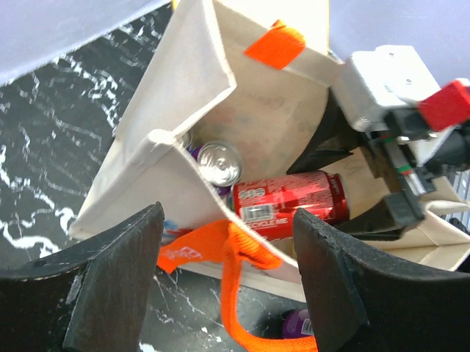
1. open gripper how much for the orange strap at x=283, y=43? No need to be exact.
Approx. 0.03m.
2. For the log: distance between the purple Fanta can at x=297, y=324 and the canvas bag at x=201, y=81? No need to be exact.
Approx. 0.33m.
